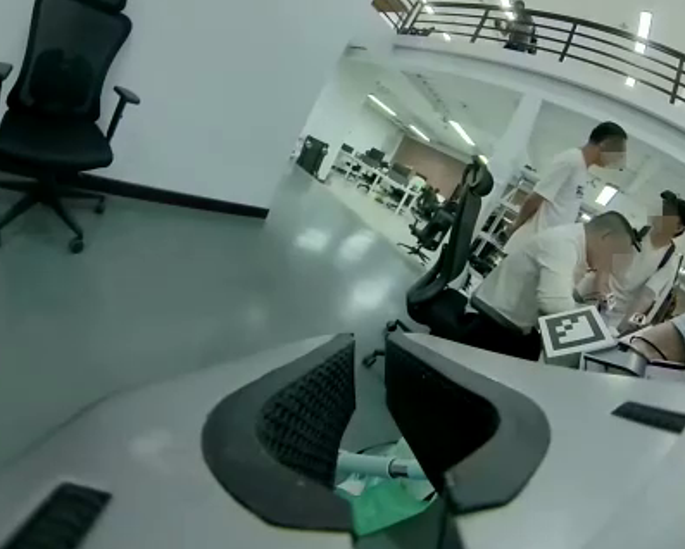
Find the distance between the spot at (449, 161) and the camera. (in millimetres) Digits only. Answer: 4424
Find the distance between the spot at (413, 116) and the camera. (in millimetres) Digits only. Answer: 4344
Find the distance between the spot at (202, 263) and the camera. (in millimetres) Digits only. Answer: 1389
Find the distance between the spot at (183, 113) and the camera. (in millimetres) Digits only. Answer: 1268
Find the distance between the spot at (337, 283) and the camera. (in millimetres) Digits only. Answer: 1927
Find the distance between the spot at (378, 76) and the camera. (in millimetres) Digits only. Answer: 4028
